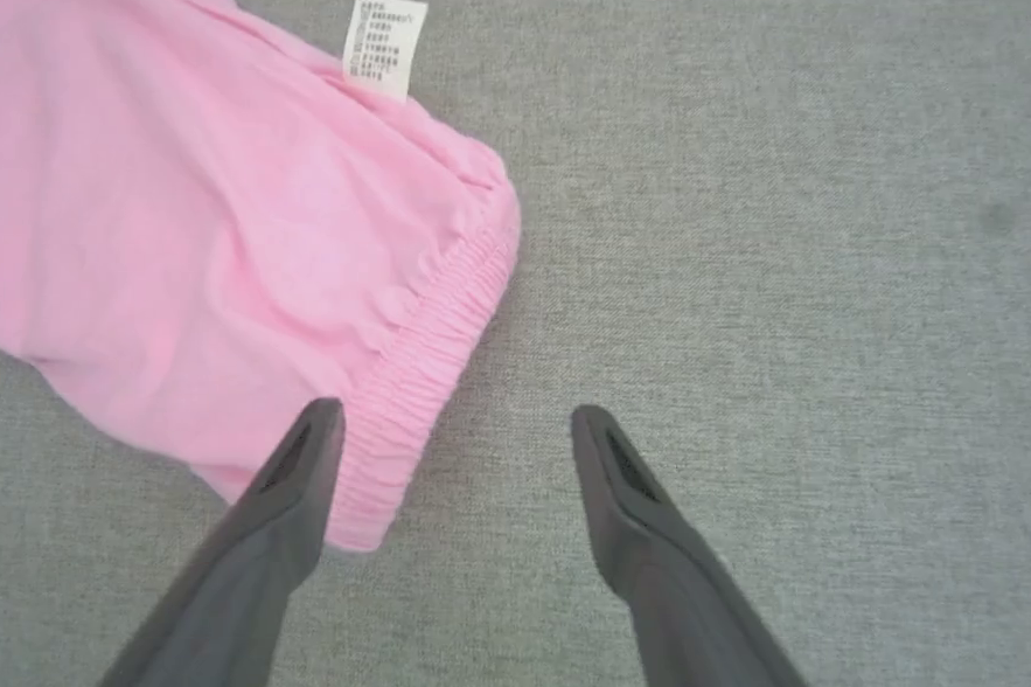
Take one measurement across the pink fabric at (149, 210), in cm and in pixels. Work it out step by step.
True span ≈ 13.6 cm
Opposite edges: (44, 375), (269, 25)
Span in the image = √((269 - 44)² + (375 - 25)²) = 416 px
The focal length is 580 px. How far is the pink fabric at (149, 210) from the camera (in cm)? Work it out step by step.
Depth = focal length · true span / span in the image = 580 · 13.6 / 416 = 19.0 cm
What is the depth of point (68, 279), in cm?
18.1
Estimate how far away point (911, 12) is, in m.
0.195
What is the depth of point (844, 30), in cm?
19.5
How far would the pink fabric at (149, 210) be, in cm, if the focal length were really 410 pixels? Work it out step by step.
Depth = focal length · true span / span in the image = 410 · 13.6 / 416 = 13.4 cm
